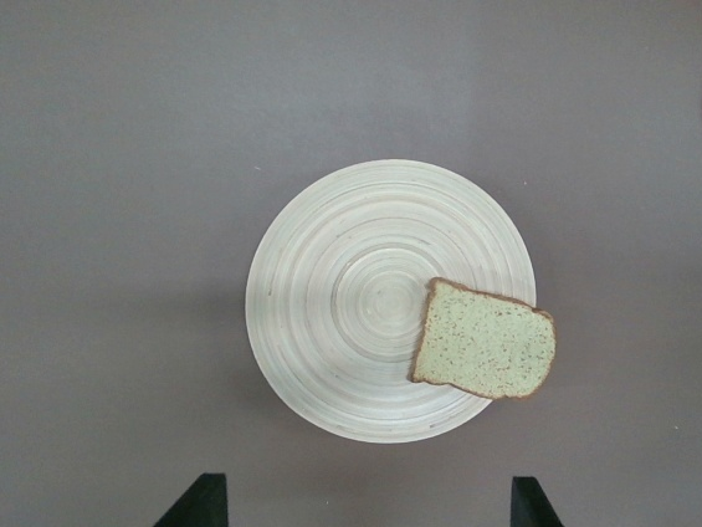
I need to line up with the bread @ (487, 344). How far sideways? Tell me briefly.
100 mm right to line up with the bread @ (487, 344).
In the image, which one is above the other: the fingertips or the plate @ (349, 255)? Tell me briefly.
The plate @ (349, 255) appears above the fingertips in the image.
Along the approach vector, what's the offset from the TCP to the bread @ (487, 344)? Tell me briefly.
Roughly 343 mm.
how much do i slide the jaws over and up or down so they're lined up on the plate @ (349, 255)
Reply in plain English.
44 mm left and 82 mm up to line up with the plate.
